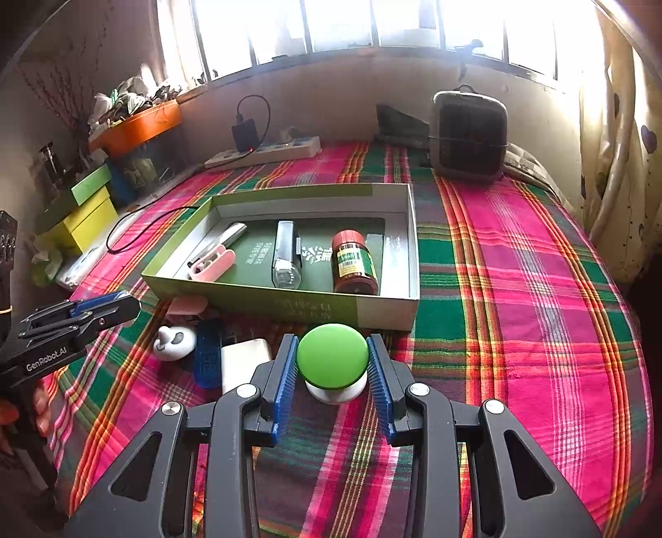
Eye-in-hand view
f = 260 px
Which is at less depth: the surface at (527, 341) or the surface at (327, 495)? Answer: the surface at (327, 495)
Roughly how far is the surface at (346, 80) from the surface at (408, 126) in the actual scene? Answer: 0.161 metres
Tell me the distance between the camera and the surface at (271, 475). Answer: 0.109 metres
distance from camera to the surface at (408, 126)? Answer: 0.416 metres
